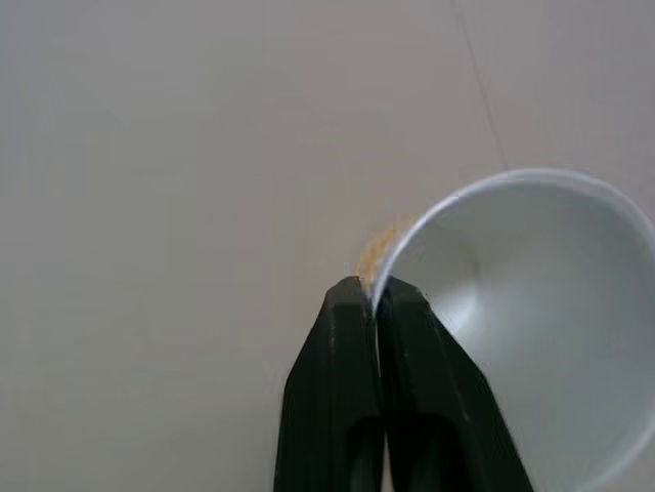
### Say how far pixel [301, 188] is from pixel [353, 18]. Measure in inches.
About 3.2 in.

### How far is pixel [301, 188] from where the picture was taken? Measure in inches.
About 6.7 in.

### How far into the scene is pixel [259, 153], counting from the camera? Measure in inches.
About 6.5 in.

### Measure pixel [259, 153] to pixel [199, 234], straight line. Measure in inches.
About 1.6 in.

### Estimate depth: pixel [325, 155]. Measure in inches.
About 6.9 in.

